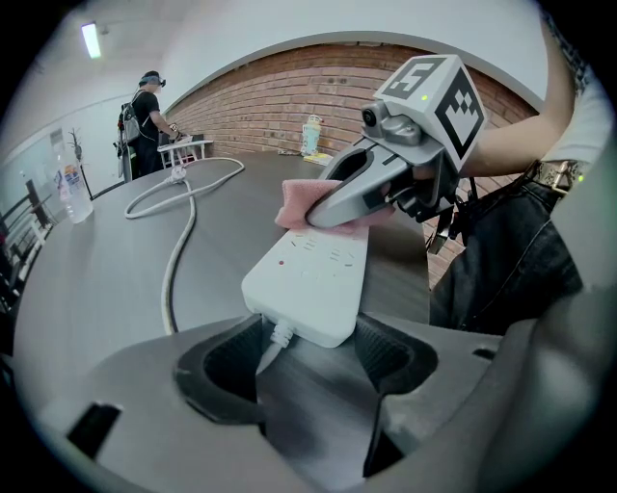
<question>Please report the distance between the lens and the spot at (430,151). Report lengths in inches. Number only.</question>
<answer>3.1</answer>
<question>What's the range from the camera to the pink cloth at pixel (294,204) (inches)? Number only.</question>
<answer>5.2</answer>
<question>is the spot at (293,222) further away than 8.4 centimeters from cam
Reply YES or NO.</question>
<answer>YES</answer>
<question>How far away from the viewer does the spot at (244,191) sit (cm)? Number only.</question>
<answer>28.1</answer>
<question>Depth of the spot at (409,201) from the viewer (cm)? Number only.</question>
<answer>14.1</answer>
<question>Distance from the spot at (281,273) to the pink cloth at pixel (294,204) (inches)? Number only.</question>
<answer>2.6</answer>
